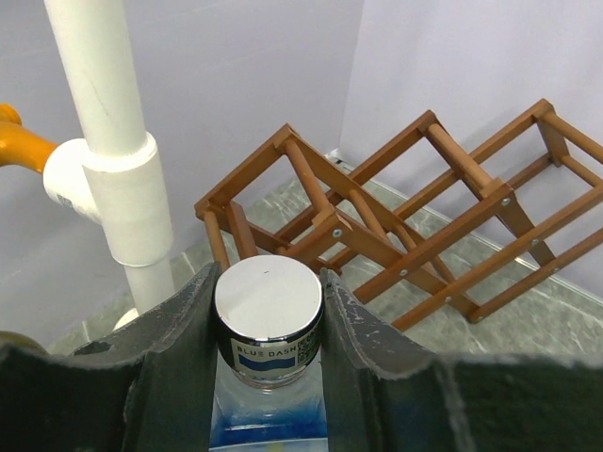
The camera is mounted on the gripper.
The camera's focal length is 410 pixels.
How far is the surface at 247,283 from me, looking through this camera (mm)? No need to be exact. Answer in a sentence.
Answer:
The depth is 125 millimetres.
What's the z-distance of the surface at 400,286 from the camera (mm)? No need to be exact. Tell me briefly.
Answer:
About 554 millimetres from the camera.
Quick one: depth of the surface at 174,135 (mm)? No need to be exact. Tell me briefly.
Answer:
Roughly 465 millimetres from the viewpoint.
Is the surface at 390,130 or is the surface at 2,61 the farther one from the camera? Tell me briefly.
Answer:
Farther: the surface at 390,130
